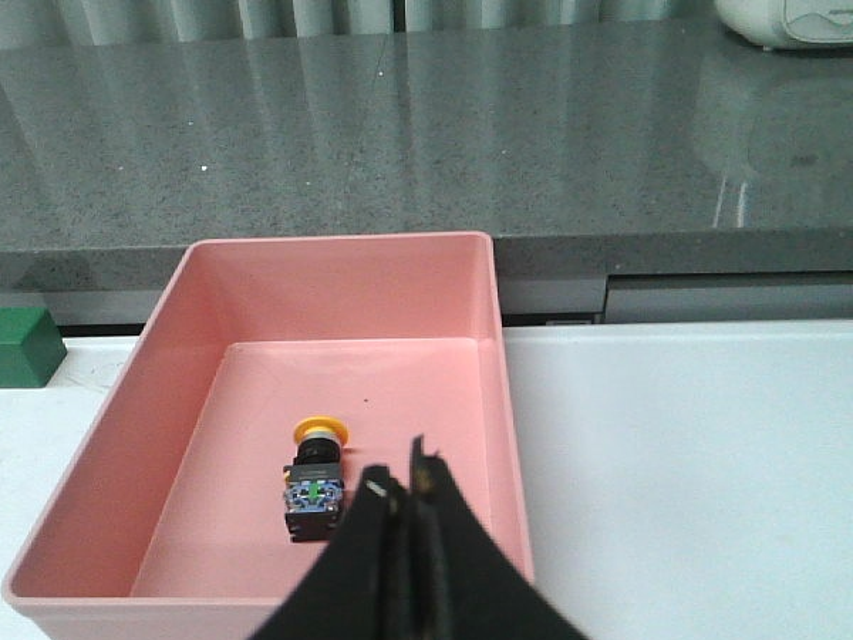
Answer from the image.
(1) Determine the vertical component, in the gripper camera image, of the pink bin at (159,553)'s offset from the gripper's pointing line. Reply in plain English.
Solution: A correction of 21.7 cm down.
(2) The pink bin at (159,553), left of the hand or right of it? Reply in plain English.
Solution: Left, I think.
